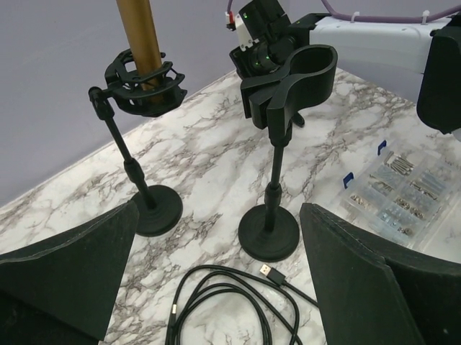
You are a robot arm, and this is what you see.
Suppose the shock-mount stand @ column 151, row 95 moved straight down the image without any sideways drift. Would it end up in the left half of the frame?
yes
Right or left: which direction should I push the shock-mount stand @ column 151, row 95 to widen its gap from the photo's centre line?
left
